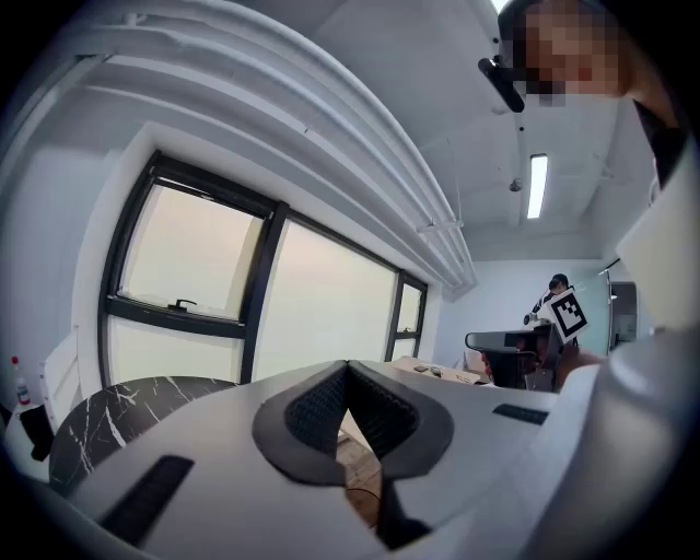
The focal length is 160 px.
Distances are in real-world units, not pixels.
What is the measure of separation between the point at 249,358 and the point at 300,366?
46.4 cm

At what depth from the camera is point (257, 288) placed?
0.948 m

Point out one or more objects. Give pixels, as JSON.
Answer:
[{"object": "marble table", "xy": [121, 406]}]

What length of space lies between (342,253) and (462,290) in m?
2.979

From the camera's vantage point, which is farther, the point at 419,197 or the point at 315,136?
the point at 419,197

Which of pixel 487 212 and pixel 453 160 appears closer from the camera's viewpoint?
pixel 453 160

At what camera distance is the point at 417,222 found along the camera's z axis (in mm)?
1373

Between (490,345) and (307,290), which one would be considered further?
(307,290)

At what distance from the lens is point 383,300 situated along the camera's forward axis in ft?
6.471

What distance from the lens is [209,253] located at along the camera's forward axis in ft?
2.712

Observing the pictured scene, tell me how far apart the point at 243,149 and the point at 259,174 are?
16.6 cm

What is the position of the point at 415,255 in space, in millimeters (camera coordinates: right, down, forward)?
(801, -279, 1858)

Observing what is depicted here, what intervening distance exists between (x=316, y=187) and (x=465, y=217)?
129.37 inches

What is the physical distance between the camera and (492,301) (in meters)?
2.654

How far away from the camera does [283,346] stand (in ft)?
3.788

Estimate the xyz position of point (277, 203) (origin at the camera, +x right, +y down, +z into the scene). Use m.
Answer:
(-0.487, -0.524, 1.044)

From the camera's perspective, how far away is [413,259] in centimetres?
183.6

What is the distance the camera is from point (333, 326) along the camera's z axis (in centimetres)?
146.7
